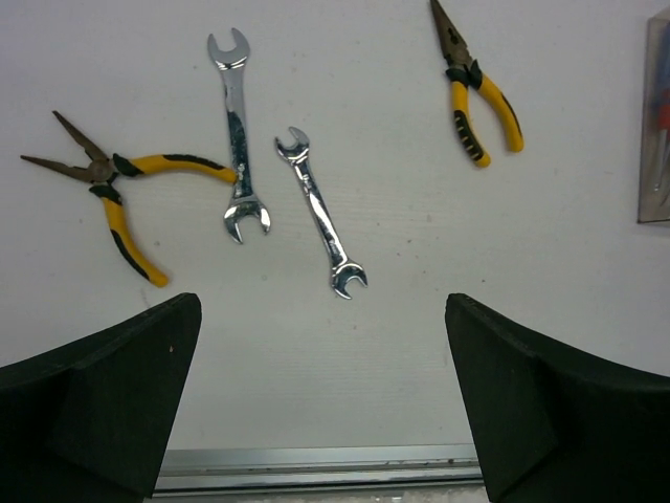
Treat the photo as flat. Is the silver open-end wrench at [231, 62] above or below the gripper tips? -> above
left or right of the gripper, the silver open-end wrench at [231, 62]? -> left
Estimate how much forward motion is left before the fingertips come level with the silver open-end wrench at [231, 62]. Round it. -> ~27 centimeters
